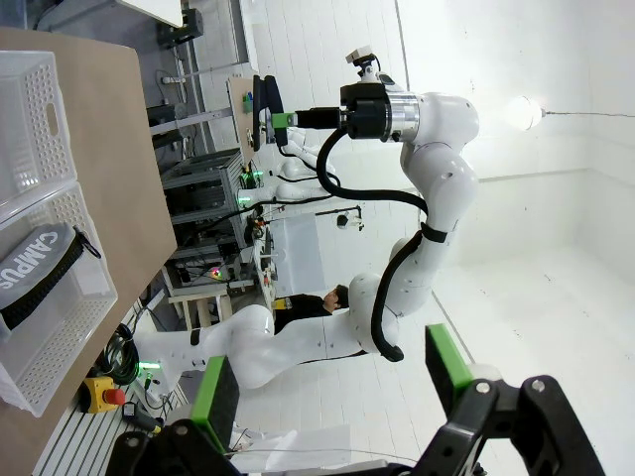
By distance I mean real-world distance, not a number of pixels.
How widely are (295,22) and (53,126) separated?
357.8 cm

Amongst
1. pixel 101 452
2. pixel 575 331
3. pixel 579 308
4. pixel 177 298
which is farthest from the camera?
pixel 579 308

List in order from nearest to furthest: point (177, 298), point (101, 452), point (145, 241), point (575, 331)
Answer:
point (101, 452) < point (145, 241) < point (177, 298) < point (575, 331)

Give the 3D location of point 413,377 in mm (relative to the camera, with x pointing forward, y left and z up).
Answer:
(3306, -923, -1316)

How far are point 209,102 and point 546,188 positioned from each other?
4461 millimetres

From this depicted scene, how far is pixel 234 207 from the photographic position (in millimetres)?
2419

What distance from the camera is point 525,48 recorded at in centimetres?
343.0

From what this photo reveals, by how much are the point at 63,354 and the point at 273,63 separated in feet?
12.24

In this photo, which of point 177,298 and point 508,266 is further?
point 508,266

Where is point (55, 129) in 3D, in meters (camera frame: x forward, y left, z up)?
(0.455, 0.432, 0.187)

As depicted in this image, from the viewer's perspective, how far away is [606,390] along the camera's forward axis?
2.39 meters

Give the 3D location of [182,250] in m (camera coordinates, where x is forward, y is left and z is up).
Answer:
(2.691, 1.077, -0.053)

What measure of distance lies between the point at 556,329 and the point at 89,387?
4158 mm

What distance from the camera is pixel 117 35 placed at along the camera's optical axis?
2123 mm

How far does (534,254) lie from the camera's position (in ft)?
15.45

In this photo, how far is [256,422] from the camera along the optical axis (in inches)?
122.60

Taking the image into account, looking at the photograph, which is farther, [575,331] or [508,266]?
[508,266]

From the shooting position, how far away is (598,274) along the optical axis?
3891 mm

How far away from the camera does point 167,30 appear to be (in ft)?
9.28

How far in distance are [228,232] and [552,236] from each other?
4.57 m

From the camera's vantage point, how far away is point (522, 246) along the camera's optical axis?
466.6cm

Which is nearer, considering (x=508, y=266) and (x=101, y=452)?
(x=101, y=452)

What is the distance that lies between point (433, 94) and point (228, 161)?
86.10 inches
